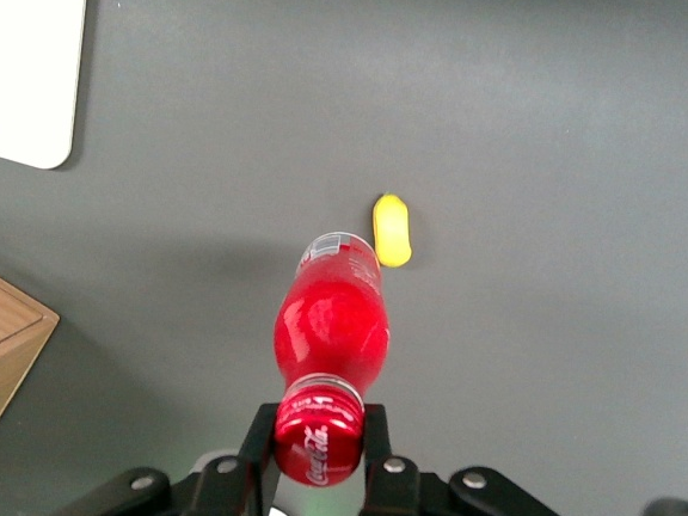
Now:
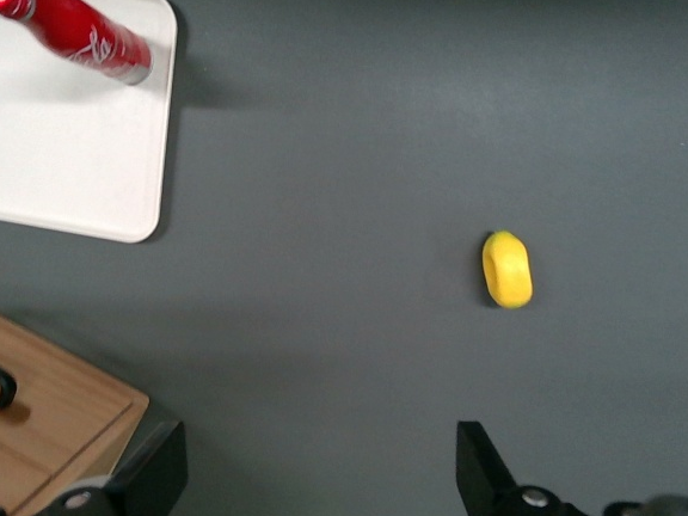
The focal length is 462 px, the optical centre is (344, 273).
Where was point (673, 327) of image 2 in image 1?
[543, 300]
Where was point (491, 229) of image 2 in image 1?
[382, 191]
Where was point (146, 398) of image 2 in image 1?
[56, 316]
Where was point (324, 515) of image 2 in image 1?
[217, 436]
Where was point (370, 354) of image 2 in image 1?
[265, 296]
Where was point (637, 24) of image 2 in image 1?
[536, 9]
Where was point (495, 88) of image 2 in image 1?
[397, 57]
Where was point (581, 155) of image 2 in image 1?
[473, 131]
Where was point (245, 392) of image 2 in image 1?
[149, 319]
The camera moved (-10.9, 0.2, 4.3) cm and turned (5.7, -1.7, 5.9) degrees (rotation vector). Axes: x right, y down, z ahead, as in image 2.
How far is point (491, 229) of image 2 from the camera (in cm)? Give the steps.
Match in image 1: (382, 191)
Lens distortion: small
Corrected for the turn = (382, 191) rotated by (-5.7, 1.7, -5.9) degrees = (389, 233)
Shift in x = 389 − 491 = -102 px
Pixels from centre = 389 − 344 = 45 px
Depth = (focal length × move right − pixels from centre × move ahead) ÷ shift = (462 × (-10.9) − 45 × 4.3) ÷ (-102) = (-5035.8 − 193.5) ÷ (-102) = -5229.3 ÷ (-102) = 51.3 cm
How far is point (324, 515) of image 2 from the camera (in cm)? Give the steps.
Match in image 1: (217, 436)
Lens distortion: small
Corrected for the turn = (217, 436) rotated by (-5.7, 1.7, -5.9) degrees = (247, 500)
Shift in x = 247 − 324 = -77 px
Pixels from centre = 247 − 344 = -97 px
Depth = (focal length × move right − pixels from centre × move ahead) ÷ shift = (462 × (-10.9) − (-97) × 4.3) ÷ (-77) = (-5035.8 − (-417.1)) ÷ (-77) = -4618.7 ÷ (-77) = 60.0 cm
